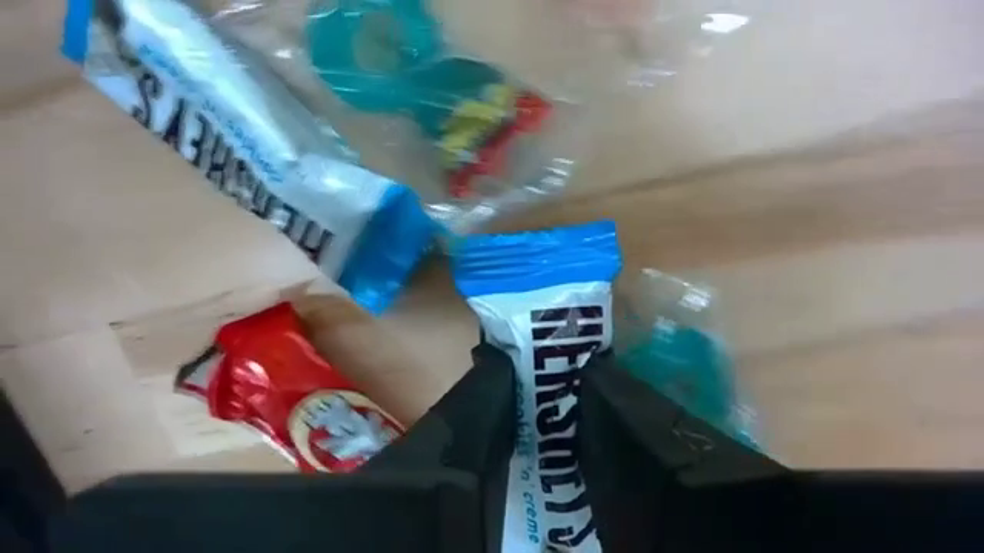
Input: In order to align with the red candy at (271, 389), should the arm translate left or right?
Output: Left
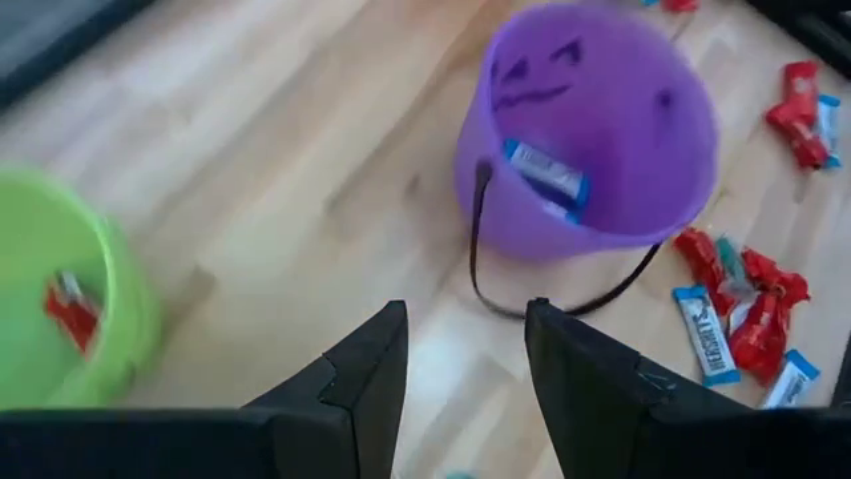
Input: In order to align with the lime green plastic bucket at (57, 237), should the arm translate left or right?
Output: Left
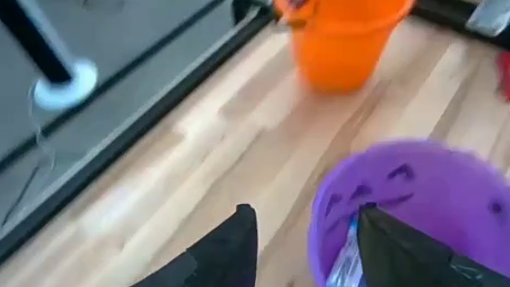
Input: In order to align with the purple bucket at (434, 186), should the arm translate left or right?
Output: Right
